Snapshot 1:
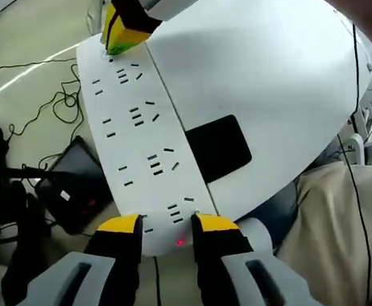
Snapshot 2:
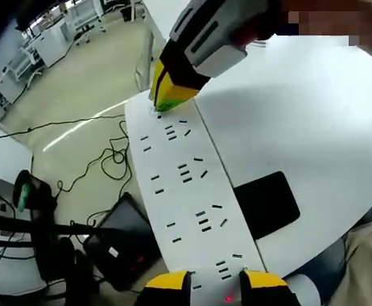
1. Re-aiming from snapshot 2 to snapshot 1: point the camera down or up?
down
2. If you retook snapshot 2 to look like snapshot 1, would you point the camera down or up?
down
